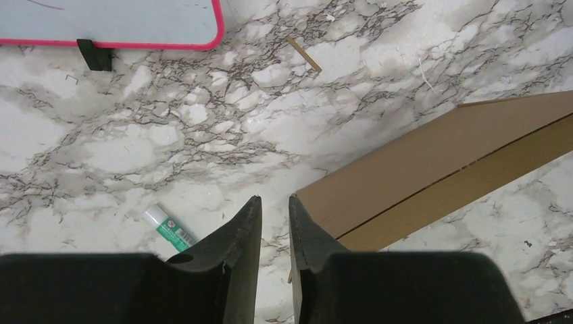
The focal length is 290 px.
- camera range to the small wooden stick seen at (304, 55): 30.4 cm
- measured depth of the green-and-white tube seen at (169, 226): 32.0 cm
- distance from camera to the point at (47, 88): 31.9 cm
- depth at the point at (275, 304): 34.6 cm
